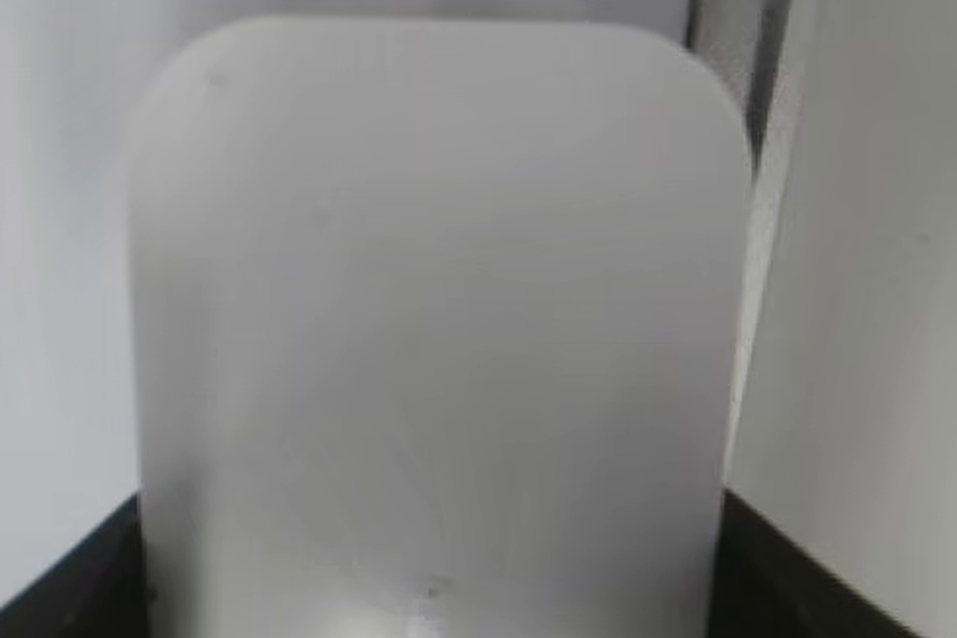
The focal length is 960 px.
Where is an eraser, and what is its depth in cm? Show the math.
Location: (429, 364)
Edges: (141, 436), (723, 436)
Size in the image = 723 - 141 = 582 px
True size ~ 5.8 cm
Depth = focal length * true size / size in the image = 960 * 5.8 / 582 = 9.6 cm
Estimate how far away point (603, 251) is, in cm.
9.1
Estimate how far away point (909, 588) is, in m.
0.18
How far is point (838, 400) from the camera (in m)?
0.17
